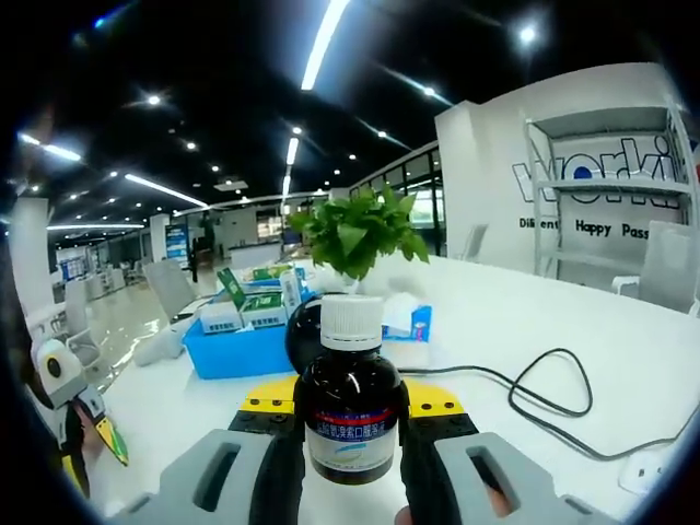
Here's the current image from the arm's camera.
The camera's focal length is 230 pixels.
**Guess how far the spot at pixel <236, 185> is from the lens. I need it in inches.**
Around 201.3 in.

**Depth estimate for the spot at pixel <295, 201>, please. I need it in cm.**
I'd say 575.2 cm.

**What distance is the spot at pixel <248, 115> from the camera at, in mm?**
2551 mm.

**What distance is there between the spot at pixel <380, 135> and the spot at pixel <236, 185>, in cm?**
383.5 cm

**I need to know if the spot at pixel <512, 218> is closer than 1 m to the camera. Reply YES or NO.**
NO.

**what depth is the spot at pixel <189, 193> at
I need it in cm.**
Approximately 486.1 cm.

